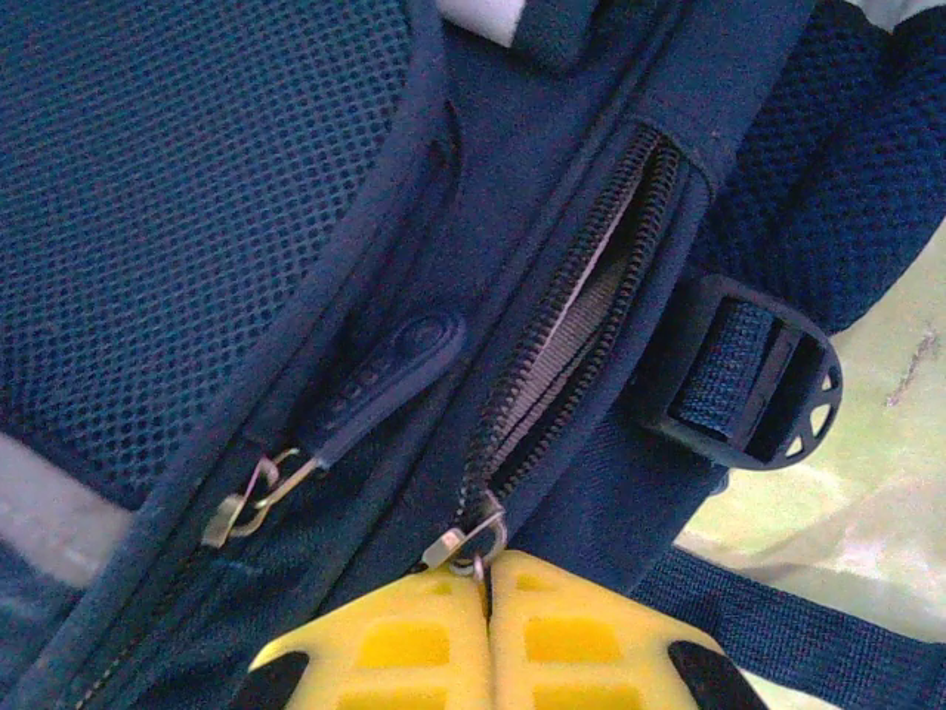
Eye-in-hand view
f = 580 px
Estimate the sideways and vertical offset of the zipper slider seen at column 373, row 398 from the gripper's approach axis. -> left: 1.8 centimeters, then up: 2.8 centimeters
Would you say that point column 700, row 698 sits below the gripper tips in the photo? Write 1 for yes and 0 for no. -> 1
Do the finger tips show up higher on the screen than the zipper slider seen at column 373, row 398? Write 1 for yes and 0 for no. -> 0
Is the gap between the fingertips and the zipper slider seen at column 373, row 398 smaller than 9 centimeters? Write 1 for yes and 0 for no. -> 1
